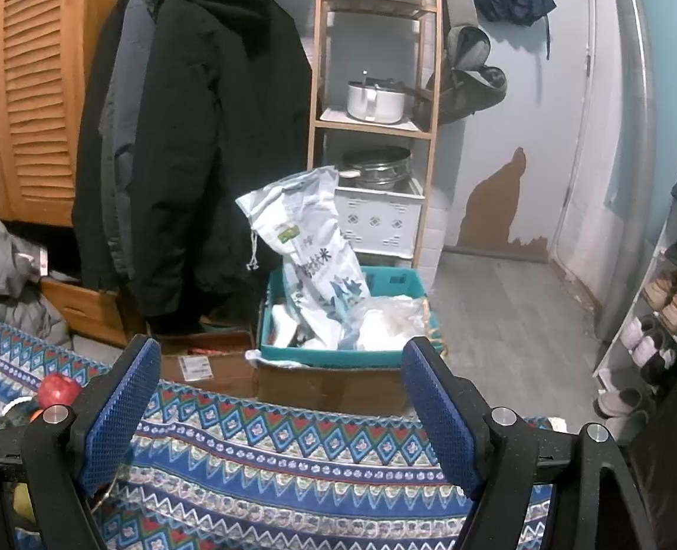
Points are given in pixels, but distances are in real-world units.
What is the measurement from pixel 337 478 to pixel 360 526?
0.077 metres

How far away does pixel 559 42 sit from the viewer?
121.6 centimetres

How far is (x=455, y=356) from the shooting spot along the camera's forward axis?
3.895ft

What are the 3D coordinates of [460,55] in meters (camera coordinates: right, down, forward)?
(0.323, -0.526, 0.745)

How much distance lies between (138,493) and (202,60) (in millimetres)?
721

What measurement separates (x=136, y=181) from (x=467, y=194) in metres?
1.489

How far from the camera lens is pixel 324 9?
71.2 cm

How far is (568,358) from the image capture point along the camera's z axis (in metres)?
1.185

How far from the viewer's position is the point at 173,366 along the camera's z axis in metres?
0.831

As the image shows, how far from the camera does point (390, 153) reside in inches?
37.94

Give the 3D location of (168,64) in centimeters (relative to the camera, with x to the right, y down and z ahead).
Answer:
(-30.3, -39.1, 53.8)

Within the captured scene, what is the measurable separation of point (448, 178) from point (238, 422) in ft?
3.265

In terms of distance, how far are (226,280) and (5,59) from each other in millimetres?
863

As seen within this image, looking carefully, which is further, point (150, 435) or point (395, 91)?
point (395, 91)

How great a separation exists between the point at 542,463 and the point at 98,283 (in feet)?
2.937

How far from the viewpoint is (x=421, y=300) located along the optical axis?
65.5 cm

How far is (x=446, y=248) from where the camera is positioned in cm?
181.8

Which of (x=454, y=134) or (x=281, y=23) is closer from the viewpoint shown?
(x=281, y=23)

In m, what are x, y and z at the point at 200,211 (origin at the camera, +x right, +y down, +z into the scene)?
(-0.284, -0.130, 0.709)

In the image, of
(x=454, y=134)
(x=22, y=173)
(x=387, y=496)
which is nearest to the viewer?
(x=387, y=496)

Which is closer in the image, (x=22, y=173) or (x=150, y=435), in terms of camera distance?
(x=150, y=435)

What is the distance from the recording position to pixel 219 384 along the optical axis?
86.5 centimetres

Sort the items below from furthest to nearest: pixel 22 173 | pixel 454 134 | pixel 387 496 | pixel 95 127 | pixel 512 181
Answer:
pixel 512 181 → pixel 454 134 → pixel 22 173 → pixel 95 127 → pixel 387 496
